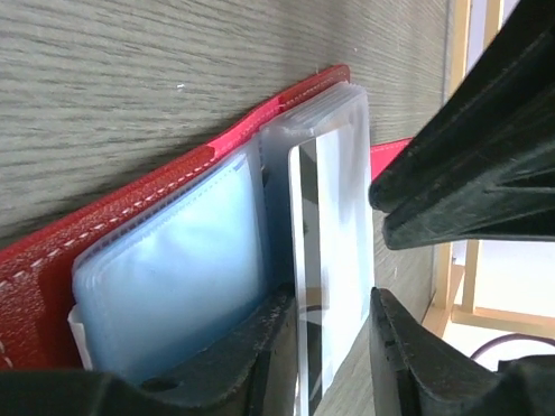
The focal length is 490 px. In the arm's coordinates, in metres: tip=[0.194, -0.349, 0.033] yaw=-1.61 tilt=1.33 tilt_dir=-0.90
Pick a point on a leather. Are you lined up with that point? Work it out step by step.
Leather: at (9, 296)
Where the gripper would land if lowered straight down: (324, 297)
Error right in the image ≈ -0.088 m
Error up in the image ≈ 0.025 m
Image right, in the arm's axes = (cos(yaw), sin(yaw)) = (cos(-1.61), sin(-1.61)) = (-0.039, -0.999)
Image up, in the arm's axes = (-sin(yaw), cos(yaw)) = (0.999, -0.039)
Move = error right * image right + error up * image up = -0.088 * (-0.039, -0.999) + 0.025 * (0.999, -0.039) = (0.028, 0.087) m
New position = tip + move = (0.194, -0.349) + (0.028, 0.087) = (0.222, -0.262) m
Length of the move = sqrt(0.028^2 + 0.087^2) = 0.091 m
Lined up (within 0.02 m)? 0.091 >= 0.02, so no
